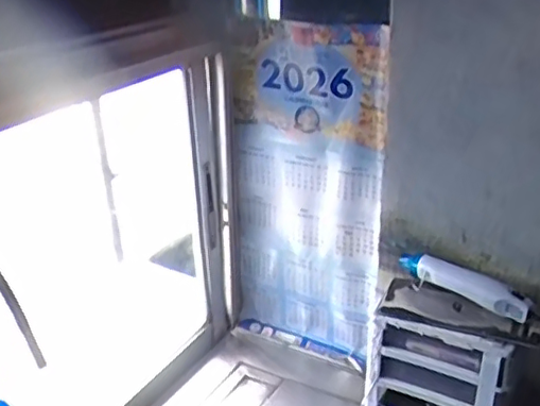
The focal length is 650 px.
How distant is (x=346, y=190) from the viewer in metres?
1.143

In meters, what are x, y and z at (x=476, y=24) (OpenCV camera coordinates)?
(0.258, -0.222, 0.812)

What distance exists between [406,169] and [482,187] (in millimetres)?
121

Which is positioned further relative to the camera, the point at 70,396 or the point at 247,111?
the point at 70,396

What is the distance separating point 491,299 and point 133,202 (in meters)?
0.943

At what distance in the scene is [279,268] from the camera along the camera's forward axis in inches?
51.58

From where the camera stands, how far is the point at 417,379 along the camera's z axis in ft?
3.316

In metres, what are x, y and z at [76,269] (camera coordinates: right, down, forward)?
(-0.530, 0.182, 1.791)

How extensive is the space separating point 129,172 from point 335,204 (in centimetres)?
59.9

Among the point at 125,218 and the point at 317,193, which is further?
the point at 125,218

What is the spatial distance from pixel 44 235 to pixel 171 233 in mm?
368

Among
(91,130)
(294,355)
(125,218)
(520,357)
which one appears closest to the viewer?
(520,357)

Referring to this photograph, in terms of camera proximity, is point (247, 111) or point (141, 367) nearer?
point (247, 111)

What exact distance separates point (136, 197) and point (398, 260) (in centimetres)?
75.3

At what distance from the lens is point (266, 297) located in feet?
4.424

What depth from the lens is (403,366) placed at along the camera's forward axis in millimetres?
1012

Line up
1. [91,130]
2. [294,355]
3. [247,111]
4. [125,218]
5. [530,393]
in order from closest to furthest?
[530,393], [247,111], [294,355], [91,130], [125,218]

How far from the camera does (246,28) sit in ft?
3.638

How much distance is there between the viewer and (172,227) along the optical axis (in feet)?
5.380

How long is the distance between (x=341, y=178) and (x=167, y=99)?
449 millimetres

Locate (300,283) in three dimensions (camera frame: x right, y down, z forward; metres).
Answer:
(0.061, 0.160, 1.298)

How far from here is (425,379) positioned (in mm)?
1003

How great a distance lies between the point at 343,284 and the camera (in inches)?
49.04
